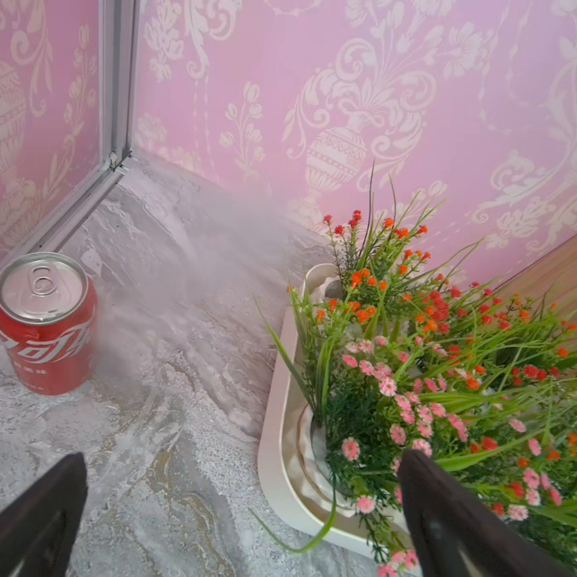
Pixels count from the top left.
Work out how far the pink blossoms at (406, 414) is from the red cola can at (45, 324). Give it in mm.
Roughly 230 mm
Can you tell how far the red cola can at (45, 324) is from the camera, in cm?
Roughly 20.4 cm
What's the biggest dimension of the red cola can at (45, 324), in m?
Roughly 0.113 m
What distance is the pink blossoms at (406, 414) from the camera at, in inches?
Roughly 7.8 in
